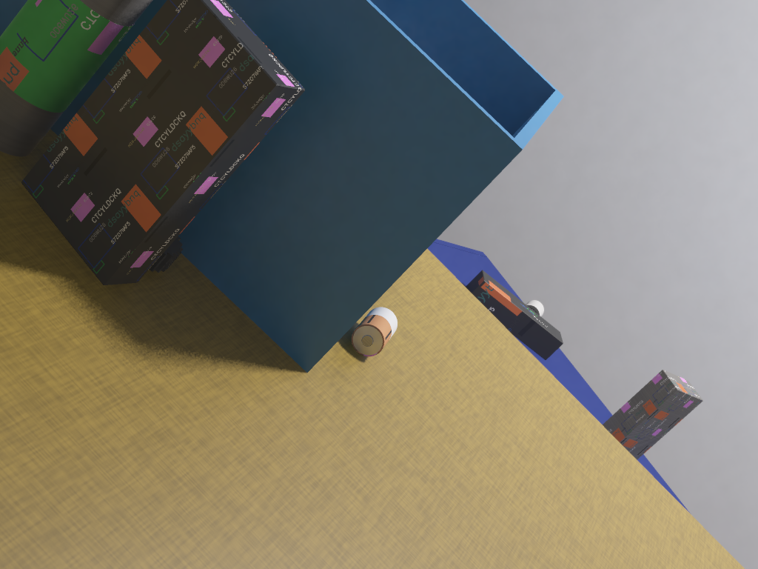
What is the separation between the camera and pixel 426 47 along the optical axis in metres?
1.18

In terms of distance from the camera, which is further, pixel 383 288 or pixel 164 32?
pixel 383 288

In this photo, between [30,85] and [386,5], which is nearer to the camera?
[30,85]

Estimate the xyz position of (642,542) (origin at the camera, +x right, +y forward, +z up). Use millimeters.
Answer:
(228, 1177, -223)

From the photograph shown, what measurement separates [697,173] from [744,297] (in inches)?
14.28

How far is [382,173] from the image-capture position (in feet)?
2.98

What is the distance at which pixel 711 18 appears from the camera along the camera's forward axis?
3.70 metres

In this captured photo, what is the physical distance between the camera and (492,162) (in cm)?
89.2

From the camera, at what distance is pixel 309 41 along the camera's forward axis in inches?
35.37

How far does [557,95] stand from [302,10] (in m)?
0.33

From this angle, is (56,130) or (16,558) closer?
(16,558)

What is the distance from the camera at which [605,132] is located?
382.8 cm

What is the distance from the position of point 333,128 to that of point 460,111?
87 millimetres

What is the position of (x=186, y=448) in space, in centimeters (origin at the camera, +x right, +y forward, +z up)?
(-10.9, 77.5, -9.3)

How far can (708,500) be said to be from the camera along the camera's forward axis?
11.644ft

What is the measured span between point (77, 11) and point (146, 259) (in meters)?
0.16

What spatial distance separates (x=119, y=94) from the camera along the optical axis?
32.77 inches

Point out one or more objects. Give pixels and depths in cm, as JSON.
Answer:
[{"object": "battery", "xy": [374, 332], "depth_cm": 103.8}]
